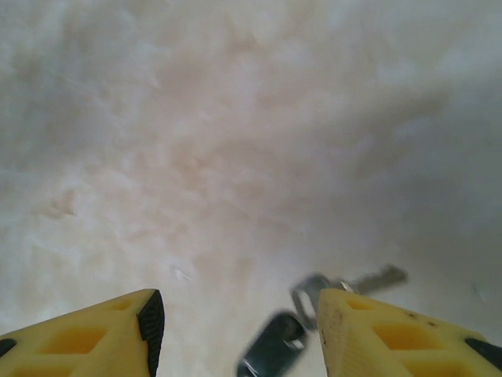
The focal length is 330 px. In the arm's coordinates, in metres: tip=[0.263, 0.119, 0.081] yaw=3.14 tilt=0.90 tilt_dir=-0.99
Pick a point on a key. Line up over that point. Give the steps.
Key: at (272, 356)
Spot straight below the gripper: (327, 290)
Offset right in the image ≈ -0.028 m
Offset up in the image ≈ -0.031 m
Image right, in the arm's axes = (cos(yaw), sin(yaw)) = (cos(3.14), sin(3.14)) = (-1.000, 0.002)
Image up, in the arm's axes = (-sin(yaw), cos(yaw)) = (-0.002, -1.000)
Move = offset right × image right + offset up × image up = -0.028 × (-1.000, 0.002) + (-0.031) × (-0.002, -1.000) = (0.028, 0.031) m
New position = tip + move = (0.263, 0.119) + (0.028, 0.031) = (0.291, 0.150) m
Length of the move = √(0.028² + 0.031²) = 0.042 m
Lined up already (within 0.02 m)? 0.042 ≥ 0.02, so no
